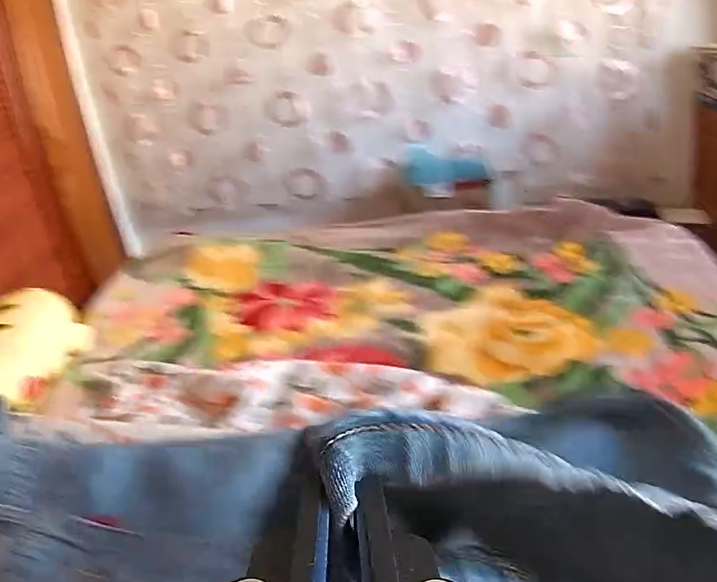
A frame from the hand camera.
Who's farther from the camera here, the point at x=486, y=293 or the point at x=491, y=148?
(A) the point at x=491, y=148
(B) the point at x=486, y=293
A

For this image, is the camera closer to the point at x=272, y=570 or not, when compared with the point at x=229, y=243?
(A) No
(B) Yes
B

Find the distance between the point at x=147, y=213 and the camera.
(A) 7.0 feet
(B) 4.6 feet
A

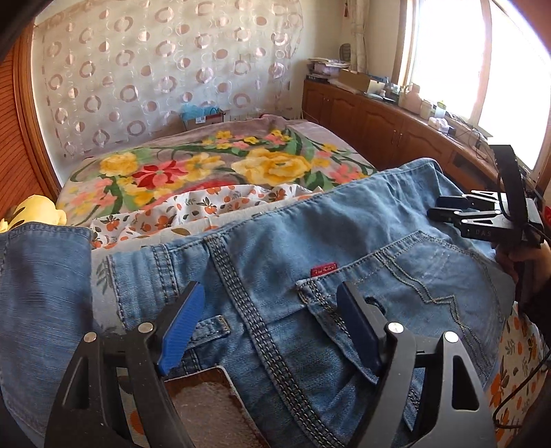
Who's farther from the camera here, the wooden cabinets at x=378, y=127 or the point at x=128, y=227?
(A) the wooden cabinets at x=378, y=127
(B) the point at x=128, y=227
A

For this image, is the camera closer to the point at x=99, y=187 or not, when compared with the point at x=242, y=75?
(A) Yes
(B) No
A

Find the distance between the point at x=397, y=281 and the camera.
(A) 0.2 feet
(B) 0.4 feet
B

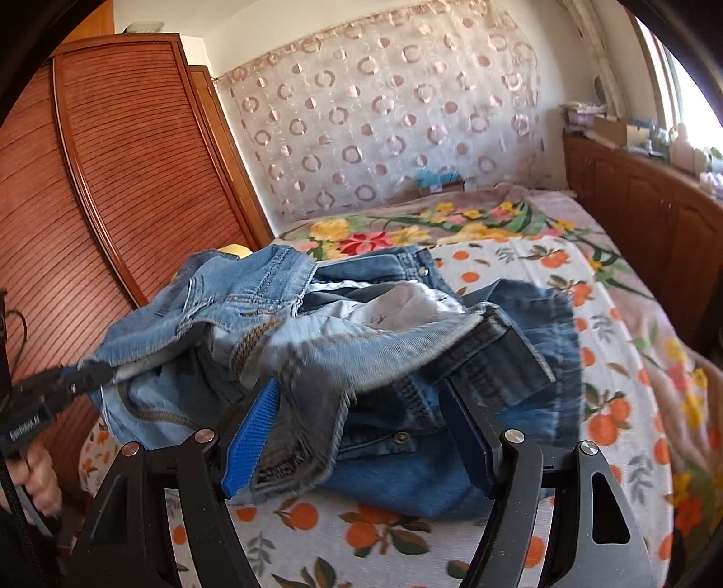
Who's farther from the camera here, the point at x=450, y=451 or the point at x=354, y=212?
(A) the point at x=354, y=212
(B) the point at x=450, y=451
A

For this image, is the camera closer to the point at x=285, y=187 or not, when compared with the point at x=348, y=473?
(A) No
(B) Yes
A

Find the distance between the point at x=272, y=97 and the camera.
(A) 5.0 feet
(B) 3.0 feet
A

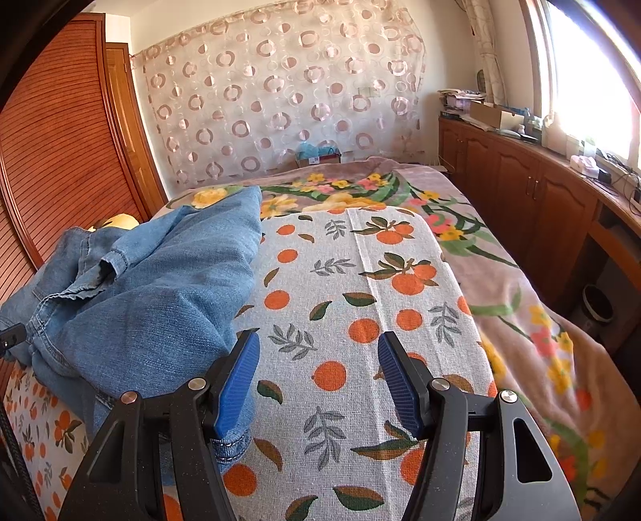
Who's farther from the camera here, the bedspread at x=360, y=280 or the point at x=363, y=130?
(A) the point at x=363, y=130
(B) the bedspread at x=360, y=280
A

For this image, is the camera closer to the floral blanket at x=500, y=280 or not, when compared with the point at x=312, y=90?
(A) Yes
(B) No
A

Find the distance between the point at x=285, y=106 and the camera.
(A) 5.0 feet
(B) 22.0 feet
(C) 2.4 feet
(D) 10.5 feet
A

